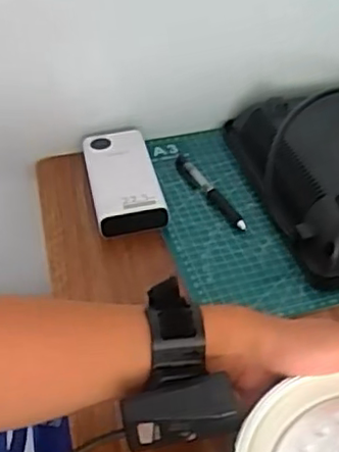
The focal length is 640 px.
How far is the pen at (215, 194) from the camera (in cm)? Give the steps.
Edge pixels: (176, 159), (246, 230)
True size across the line of sight ~ 10.4 cm
Size in the image = sqrt((246 - 176)**2 + (230 - 159)**2) = 100 px
Distance = focal length * true size / size in the image = 640 * 10.4 / 100 = 66.6 cm
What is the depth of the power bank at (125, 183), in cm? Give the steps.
Edge pixels: (116, 131), (137, 233)
True size across the line of sight ~ 10.8 cm
Size in the image = sqrt((137 - 116)**2 + (233 - 131)**2) = 104 px
Distance = focal length * true size / size in the image = 640 * 10.8 / 104 = 66.5 cm
